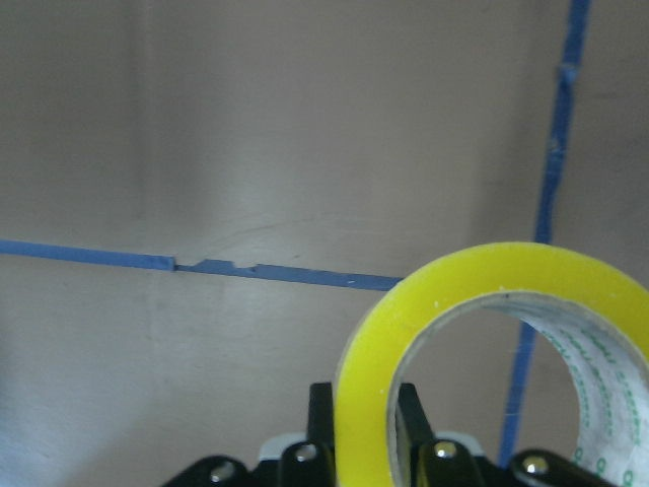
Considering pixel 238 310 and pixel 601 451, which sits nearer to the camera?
pixel 601 451

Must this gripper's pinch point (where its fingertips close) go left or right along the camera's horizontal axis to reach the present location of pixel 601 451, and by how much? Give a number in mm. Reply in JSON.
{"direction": "right", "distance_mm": 86}

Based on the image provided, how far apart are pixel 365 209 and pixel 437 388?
0.131 m

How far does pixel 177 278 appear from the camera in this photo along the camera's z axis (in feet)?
1.043

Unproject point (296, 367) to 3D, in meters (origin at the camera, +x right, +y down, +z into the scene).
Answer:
(-0.024, 0.088, 0.324)

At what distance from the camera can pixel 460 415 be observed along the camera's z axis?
316mm

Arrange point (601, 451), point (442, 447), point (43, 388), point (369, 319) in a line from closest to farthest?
point (442, 447) → point (369, 319) → point (601, 451) → point (43, 388)

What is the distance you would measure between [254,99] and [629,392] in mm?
231

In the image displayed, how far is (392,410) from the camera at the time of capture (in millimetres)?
139

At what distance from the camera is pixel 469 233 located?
0.281 m

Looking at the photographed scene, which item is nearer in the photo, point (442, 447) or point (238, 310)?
point (442, 447)

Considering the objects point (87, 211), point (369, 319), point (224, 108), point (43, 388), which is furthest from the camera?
point (43, 388)

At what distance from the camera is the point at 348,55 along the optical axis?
0.861 feet

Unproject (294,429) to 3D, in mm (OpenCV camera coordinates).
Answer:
(-26, 137, 339)

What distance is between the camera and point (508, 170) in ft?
0.878

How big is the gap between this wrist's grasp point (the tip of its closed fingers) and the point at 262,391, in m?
0.190

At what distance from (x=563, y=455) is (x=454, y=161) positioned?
0.213 m

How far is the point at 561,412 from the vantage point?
1.001 ft

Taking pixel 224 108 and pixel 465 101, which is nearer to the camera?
pixel 465 101

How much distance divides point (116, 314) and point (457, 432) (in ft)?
0.829

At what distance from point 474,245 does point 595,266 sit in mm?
138

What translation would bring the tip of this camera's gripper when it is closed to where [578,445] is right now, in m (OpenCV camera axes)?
(0.084, 0.018, 0.018)

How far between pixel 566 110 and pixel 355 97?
0.115m

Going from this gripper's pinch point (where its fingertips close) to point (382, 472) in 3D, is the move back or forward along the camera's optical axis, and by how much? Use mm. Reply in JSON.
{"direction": "back", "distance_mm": 26}

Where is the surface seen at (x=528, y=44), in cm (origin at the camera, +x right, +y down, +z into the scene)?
(10.5, -10.4, 24.8)

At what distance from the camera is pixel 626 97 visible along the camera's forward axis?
249 millimetres

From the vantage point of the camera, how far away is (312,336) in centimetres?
31.6
